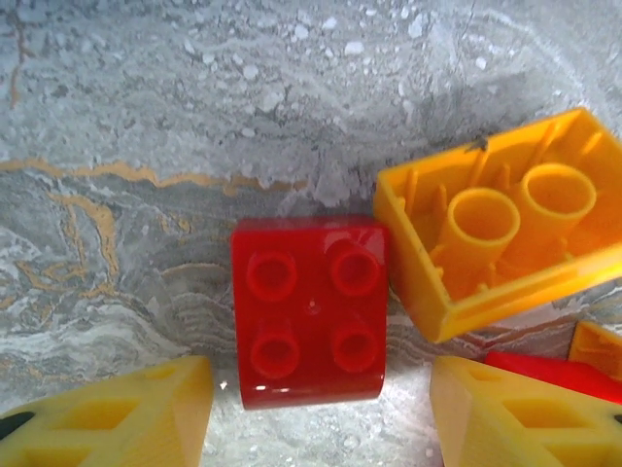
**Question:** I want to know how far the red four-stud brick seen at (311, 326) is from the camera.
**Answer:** 7.7 centimeters

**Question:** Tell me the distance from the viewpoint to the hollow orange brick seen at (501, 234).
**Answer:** 7.2 centimeters

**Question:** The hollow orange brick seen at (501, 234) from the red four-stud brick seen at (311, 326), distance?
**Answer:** 4.1 centimeters

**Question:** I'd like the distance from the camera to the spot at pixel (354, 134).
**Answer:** 9.2 centimeters

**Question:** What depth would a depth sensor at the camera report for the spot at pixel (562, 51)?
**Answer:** 9.4 centimeters

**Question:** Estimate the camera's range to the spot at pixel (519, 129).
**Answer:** 7.9 centimeters

